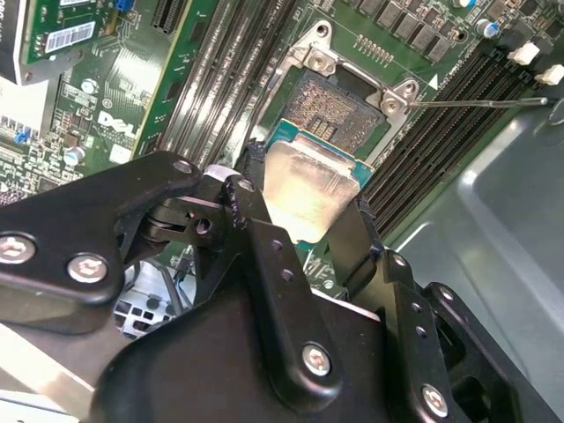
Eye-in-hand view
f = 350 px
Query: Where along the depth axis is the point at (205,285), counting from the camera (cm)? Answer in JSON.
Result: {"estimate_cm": 10.1}
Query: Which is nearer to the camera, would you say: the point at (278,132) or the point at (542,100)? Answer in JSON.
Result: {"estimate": "point at (278,132)"}
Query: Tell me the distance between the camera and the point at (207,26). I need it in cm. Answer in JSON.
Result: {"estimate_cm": 16.3}
